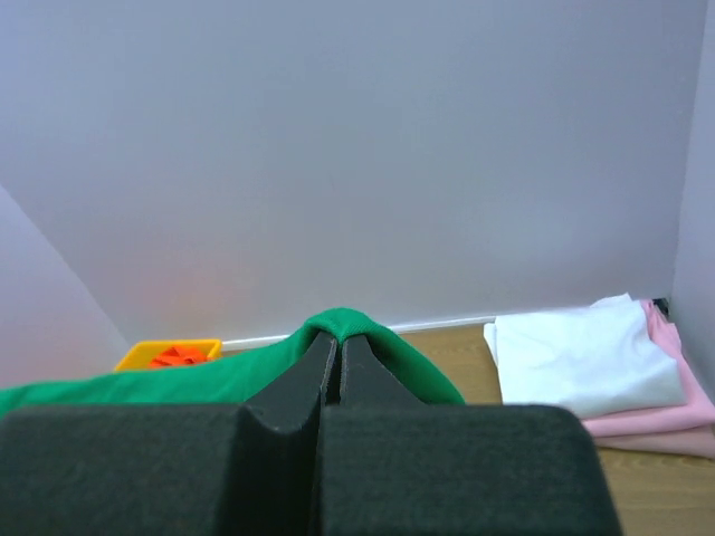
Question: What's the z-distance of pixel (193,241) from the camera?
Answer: 34.6 inches

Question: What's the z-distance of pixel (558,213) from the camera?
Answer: 28.2 inches

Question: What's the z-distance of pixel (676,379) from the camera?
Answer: 21.1 inches

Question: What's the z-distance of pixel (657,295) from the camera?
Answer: 30.4 inches

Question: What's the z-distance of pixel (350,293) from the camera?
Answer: 34.9 inches

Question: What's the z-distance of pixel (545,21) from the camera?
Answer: 22.2 inches

